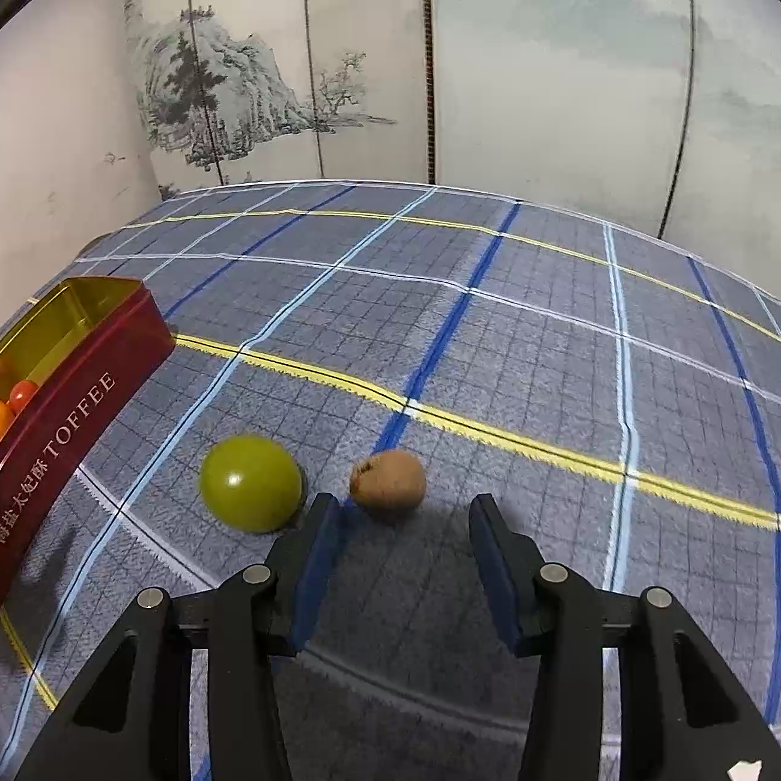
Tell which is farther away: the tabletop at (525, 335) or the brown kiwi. The more distant is the tabletop.
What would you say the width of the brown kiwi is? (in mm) About 27 millimetres, judging by the image.
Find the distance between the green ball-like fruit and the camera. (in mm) About 113 millimetres from the camera.
